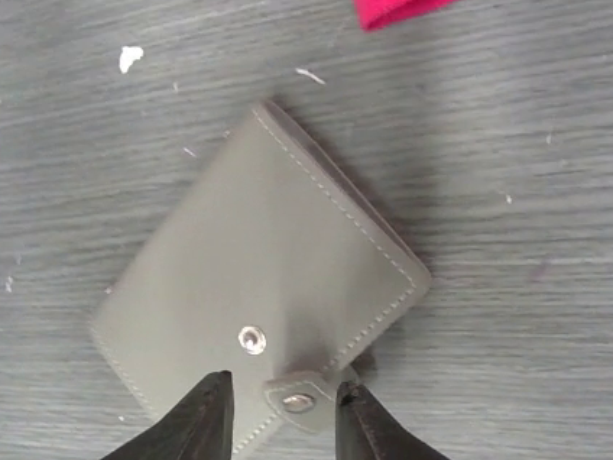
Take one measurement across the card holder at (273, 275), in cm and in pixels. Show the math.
Physical size: about 7.5 cm
Edges: (163, 222), (348, 366)
Apparent size = sqrt((348 - 163)^2 + (366 - 222)^2) = 234 px
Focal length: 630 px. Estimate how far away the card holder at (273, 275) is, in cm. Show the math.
Depth = focal length * physical size / apparent size = 630 * 7.5 / 234 = 20.2 cm
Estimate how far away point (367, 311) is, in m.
0.177
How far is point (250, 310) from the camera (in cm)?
19.3
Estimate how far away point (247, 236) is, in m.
0.189
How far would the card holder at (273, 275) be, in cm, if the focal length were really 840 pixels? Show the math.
Depth = focal length * physical size / apparent size = 840 * 7.5 / 234 = 26.9 cm
